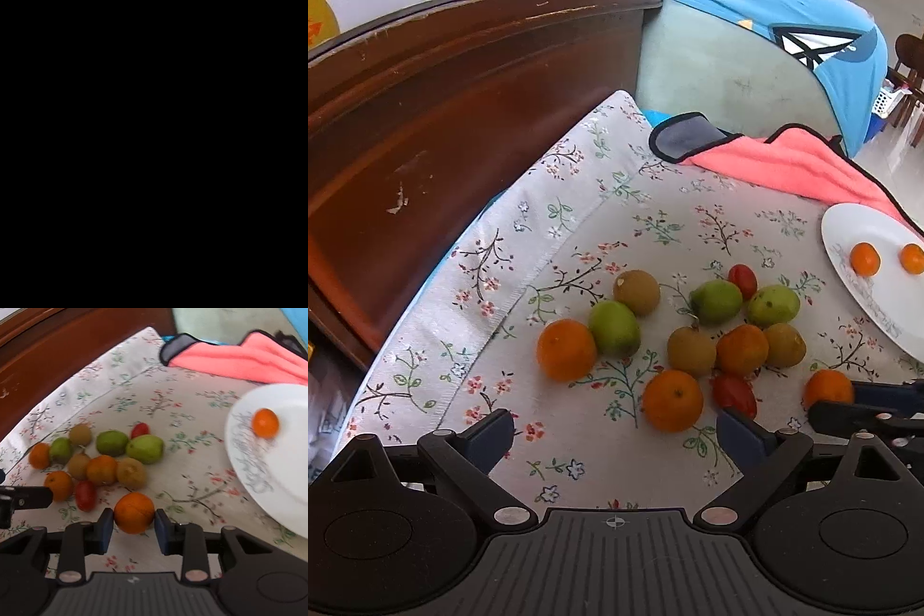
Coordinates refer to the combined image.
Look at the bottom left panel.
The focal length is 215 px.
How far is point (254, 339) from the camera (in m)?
0.254
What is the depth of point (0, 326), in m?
0.207
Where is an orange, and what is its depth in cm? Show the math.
Pixel: (134, 513)
Endpoints: (122, 531), (145, 495)
Span in the image = sqrt((145 - 122)^2 + (531 - 495)^2) = 43 px
True span: about 2.8 cm
Distance from the camera = focal length * true span / span in the image = 215 * 2.8 / 43 = 14.0 cm
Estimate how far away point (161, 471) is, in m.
0.207
